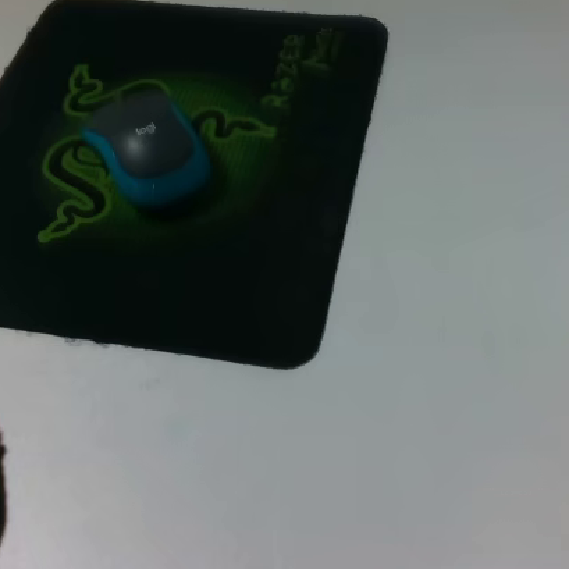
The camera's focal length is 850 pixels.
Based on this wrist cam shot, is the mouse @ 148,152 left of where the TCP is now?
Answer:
yes
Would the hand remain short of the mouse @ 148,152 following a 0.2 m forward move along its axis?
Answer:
yes
